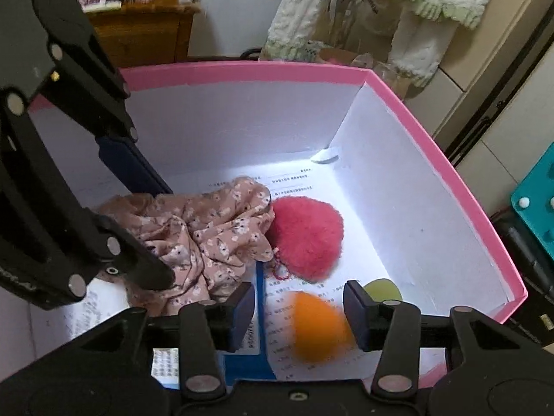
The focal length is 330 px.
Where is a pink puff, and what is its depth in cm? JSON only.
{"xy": [306, 231], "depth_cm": 22.8}
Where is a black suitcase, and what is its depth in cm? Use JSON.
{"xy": [551, 310], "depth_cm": 55.2}
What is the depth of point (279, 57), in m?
0.853
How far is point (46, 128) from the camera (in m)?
0.150
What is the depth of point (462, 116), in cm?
100.8
